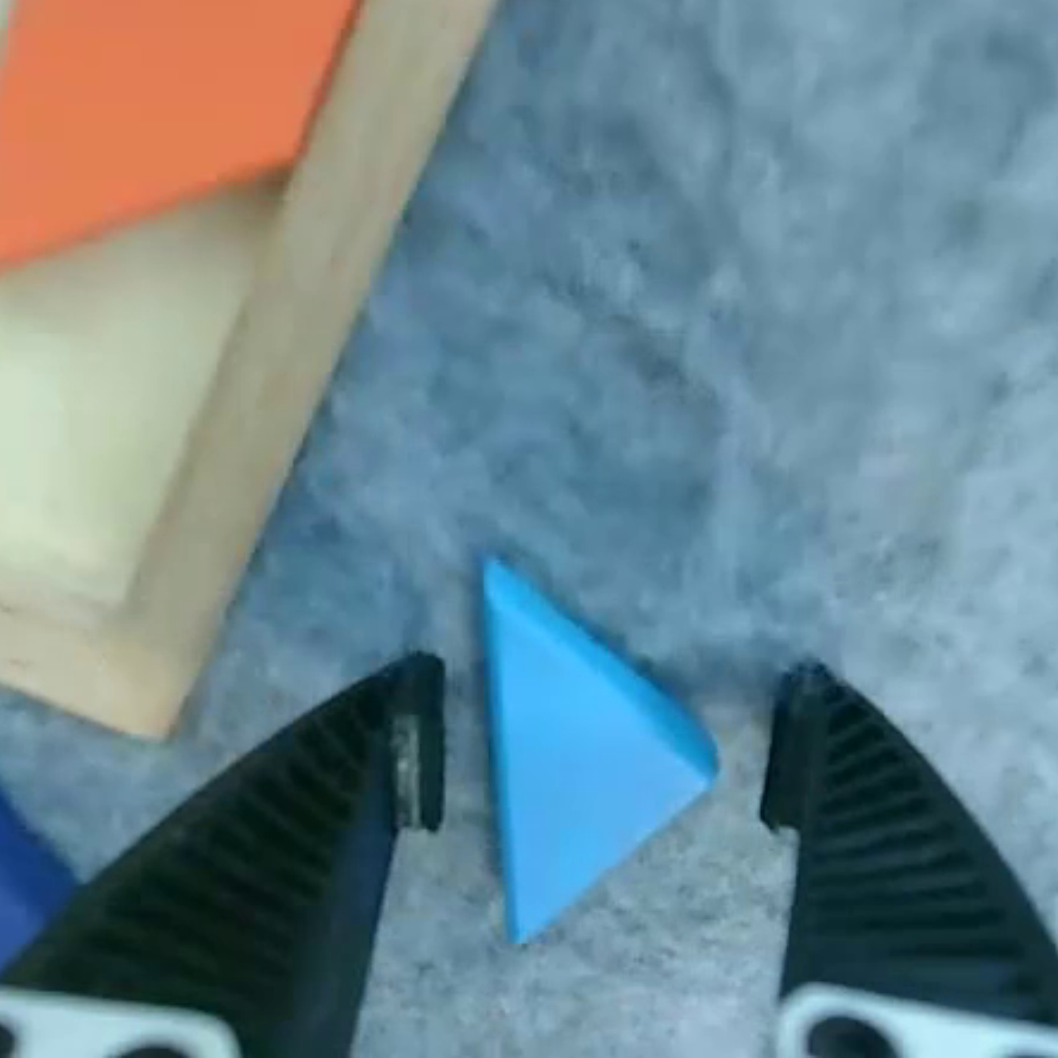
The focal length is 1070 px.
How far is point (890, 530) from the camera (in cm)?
11.0
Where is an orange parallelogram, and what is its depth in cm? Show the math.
Position in the image: (175, 39)
Endpoints: (0, 53), (304, 133)
Apparent size = sqrt((304 - 0)^2 + (133 - 53)^2) = 314 px
Physical size ≈ 2.5 cm
Distance from the camera = focal length * physical size / apparent size = 1070 * 2.5 / 314 = 8.5 cm
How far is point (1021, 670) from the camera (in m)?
0.12
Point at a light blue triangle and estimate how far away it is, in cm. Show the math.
Position in the image: (604, 758)
Endpoints: (495, 752), (711, 738)
Apparent size = sqrt((711 - 495)^2 + (752 - 738)^2) = 216 px
Physical size ≈ 2.4 cm
Distance from the camera = focal length * physical size / apparent size = 1070 * 2.4 / 216 = 11.9 cm
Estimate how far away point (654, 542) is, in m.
0.11
